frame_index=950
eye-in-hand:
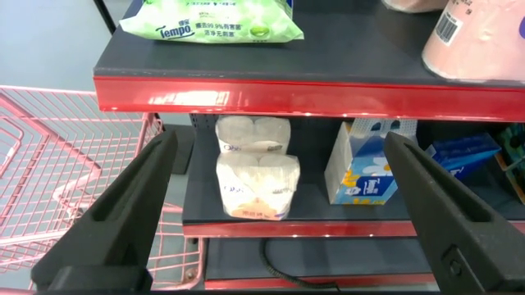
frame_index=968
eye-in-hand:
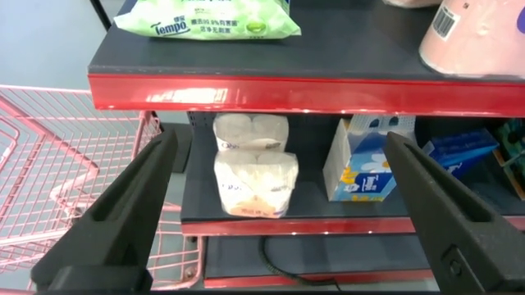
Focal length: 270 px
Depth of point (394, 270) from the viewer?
~1034 mm
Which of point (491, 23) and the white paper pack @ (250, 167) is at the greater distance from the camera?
The white paper pack @ (250, 167)
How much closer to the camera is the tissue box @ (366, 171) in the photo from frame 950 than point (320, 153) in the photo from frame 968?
217 mm
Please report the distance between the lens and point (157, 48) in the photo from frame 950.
~327 mm
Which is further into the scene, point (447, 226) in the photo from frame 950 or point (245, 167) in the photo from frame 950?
Point (245, 167) in the photo from frame 950
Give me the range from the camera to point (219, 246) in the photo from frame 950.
~1049 mm
